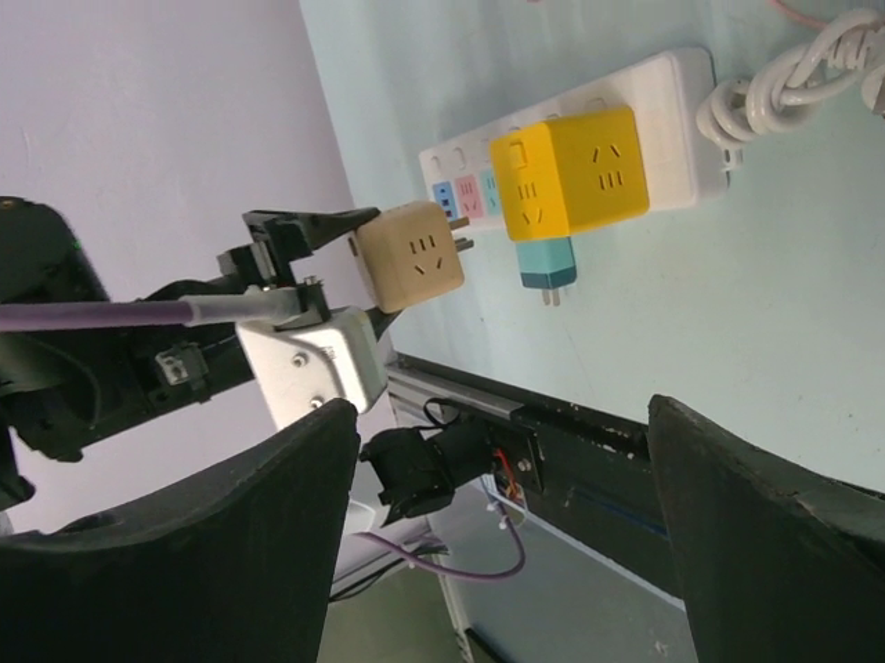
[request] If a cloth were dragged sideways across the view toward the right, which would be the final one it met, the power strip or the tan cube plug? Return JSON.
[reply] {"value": "the power strip"}
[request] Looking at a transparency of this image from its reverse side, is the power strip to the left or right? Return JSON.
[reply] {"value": "left"}
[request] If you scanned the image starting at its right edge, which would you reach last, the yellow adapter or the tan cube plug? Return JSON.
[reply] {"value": "the tan cube plug"}
